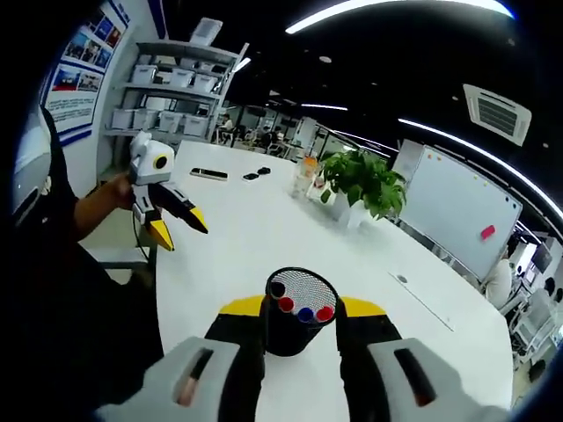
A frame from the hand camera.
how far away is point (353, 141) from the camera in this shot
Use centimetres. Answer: Around 486.3 centimetres.
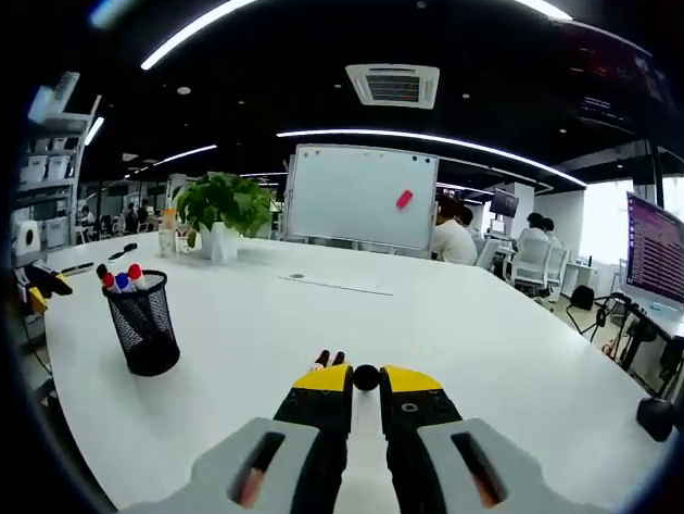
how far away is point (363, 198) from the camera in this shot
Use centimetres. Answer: Around 135.1 centimetres.
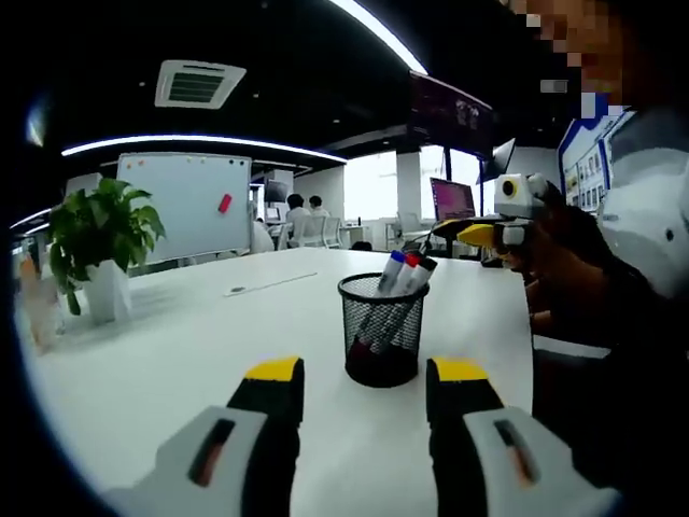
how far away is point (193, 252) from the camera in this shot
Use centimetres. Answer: Around 105.1 centimetres.
